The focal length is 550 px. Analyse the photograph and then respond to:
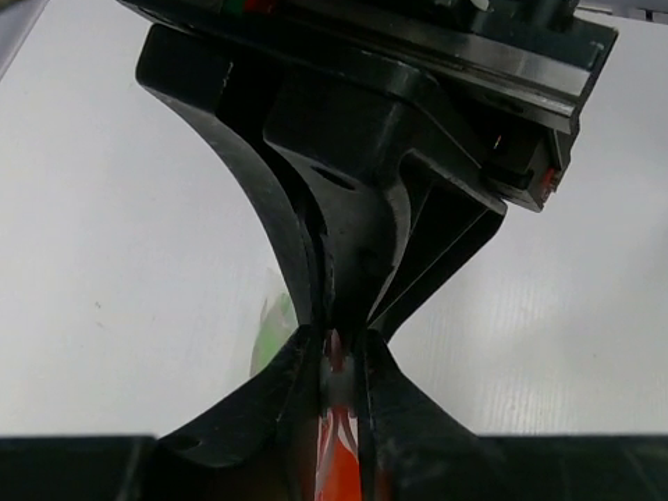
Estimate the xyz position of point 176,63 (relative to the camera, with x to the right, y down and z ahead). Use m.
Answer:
(-0.026, -0.030, 0.091)

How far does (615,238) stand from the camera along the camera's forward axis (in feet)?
1.614

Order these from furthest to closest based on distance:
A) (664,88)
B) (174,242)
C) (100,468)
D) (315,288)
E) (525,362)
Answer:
(664,88), (174,242), (525,362), (315,288), (100,468)

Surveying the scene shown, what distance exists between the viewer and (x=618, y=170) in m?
0.525

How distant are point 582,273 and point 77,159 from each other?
48.5cm

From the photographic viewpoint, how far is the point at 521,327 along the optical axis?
45.5 centimetres

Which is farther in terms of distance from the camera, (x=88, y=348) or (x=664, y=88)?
(x=664, y=88)

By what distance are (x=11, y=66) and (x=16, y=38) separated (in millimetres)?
39

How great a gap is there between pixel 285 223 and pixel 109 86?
1.718ft

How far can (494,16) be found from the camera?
0.258 ft

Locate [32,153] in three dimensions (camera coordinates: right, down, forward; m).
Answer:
(-0.290, -0.093, 0.541)

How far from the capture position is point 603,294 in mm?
468

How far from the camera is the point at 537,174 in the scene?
0.122 meters

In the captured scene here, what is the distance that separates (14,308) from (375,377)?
0.463 metres

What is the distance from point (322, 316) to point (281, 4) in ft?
0.264

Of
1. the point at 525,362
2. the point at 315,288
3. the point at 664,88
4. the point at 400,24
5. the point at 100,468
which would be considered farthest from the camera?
the point at 664,88

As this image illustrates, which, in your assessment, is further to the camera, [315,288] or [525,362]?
[525,362]

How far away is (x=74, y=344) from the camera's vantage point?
0.455 meters

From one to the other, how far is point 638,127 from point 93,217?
542 millimetres

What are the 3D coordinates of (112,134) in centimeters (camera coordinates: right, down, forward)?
(-21.7, -11.3, 54.9)

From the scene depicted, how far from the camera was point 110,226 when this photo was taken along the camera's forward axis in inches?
19.83

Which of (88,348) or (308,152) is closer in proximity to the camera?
(308,152)

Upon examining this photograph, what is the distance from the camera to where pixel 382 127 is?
79mm
